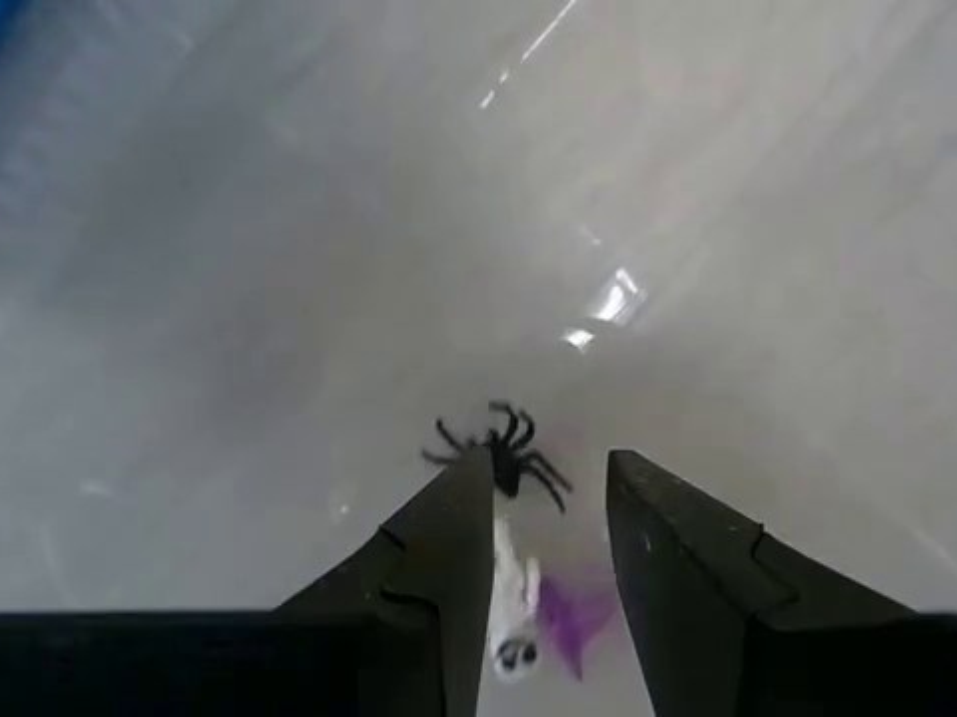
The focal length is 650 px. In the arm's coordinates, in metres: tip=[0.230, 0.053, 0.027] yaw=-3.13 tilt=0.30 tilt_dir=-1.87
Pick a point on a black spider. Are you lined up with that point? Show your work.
Black spider: at (517, 459)
Spot straight below the gripper: (525, 440)
Error right in the image ≈ -0.001 m
Error up in the image ≈ -0.004 m
Image right, in the arm's axes = (cos(yaw), sin(yaw)) = (cos(-3.13), sin(-3.13)) = (-1.000, -0.012)
Image up, in the arm's axes = (-sin(yaw), cos(yaw)) = (0.012, -1.000)
Move = error right × image right + error up × image up = -0.001 × (-1.000, -0.012) + (-0.004) × (0.012, -1.000) = (0.001, 0.004) m
Target = tip + move = (0.230, 0.053) + (0.001, 0.004) = (0.231, 0.057) m
Length of the move = √(0.001² + 0.004²) = 0.004 m
Lined up (within 0.02 m)? 0.004 < 0.02, so yes
